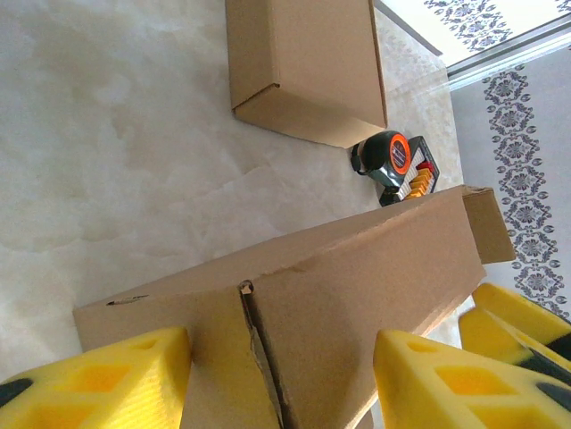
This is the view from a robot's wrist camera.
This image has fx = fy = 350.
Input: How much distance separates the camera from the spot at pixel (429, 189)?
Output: ~0.473 metres
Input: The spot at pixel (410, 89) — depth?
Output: ~0.522 metres
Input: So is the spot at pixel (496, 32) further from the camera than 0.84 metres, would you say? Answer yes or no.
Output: no
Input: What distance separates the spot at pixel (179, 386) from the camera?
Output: ~0.086 metres
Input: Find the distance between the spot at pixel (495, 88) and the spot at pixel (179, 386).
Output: ~0.780 metres
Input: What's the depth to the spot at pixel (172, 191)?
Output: ~0.232 metres
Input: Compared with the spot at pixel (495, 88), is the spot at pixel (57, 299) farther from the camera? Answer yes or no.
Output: no
